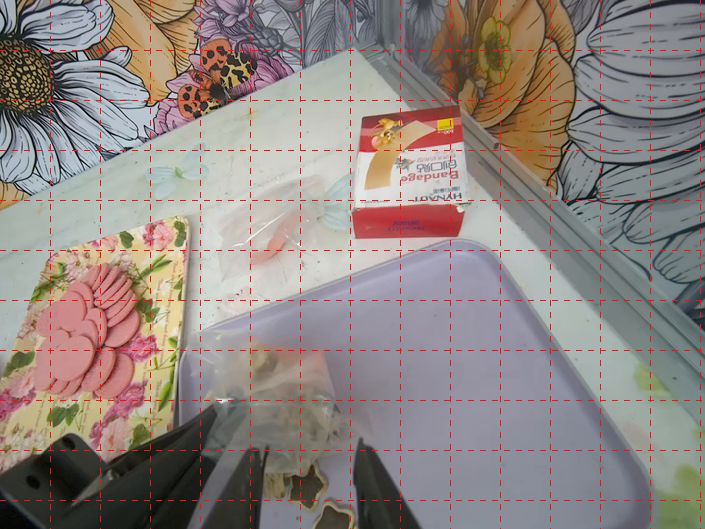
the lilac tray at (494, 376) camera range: 24 cm
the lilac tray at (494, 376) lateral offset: right 14 cm
